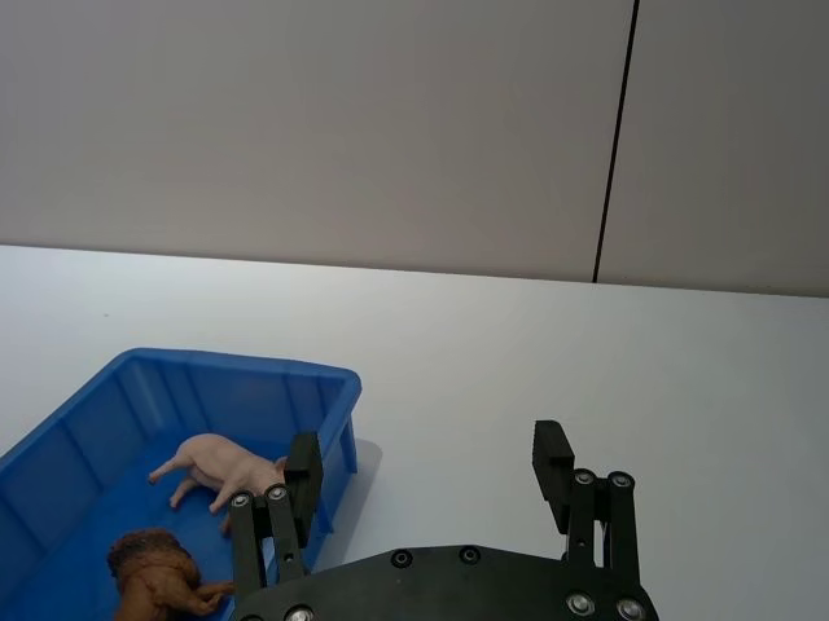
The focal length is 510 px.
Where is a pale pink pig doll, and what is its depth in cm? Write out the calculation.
Pixel: (223, 466)
Endpoints: (211, 512), (223, 438)
Apparent size = √((223 - 211)² + (512 - 438)²) = 75 px
Real size ≈ 4.8 cm
Distance from the camera = focal length × real size / apparent size = 510 × 4.8 / 75 = 32.6 cm
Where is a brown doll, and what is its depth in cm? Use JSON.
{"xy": [157, 575], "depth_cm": 25.4}
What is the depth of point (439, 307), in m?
0.515
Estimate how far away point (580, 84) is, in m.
0.445
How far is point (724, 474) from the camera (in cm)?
33.3
